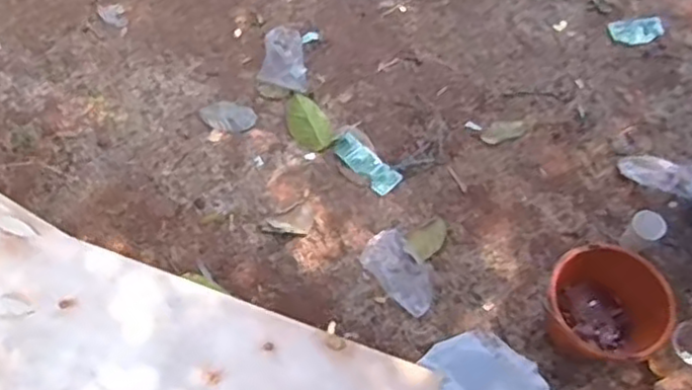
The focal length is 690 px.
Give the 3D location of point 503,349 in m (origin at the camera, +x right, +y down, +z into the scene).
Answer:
(0.327, 0.328, 1.470)

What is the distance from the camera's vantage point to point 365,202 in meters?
1.655

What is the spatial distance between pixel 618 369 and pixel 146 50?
1367 mm

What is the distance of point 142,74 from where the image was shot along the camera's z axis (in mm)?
1765

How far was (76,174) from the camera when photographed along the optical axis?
1629mm

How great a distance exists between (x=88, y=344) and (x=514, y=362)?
889 mm

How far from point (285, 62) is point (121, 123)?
0.438 m

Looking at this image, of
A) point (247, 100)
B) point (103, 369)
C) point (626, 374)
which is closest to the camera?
point (103, 369)

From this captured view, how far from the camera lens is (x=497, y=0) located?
198.4 cm

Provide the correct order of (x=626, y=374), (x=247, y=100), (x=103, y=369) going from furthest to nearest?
(x=247, y=100) → (x=626, y=374) → (x=103, y=369)

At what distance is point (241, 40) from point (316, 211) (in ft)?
1.751

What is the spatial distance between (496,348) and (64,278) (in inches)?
36.63

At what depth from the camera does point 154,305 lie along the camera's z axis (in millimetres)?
1434

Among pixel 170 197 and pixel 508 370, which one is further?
pixel 170 197

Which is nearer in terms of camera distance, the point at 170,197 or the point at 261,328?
the point at 261,328

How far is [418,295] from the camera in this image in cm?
155.9

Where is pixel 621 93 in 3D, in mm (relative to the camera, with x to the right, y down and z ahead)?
(698, -253, 1877)

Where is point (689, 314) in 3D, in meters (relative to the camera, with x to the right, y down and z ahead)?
(0.765, 0.273, 1.613)

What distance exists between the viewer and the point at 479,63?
1.881 metres

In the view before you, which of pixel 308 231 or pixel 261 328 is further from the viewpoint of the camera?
pixel 308 231

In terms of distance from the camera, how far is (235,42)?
1.850 meters

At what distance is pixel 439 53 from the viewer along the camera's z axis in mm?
1871

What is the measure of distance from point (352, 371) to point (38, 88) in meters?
1.062
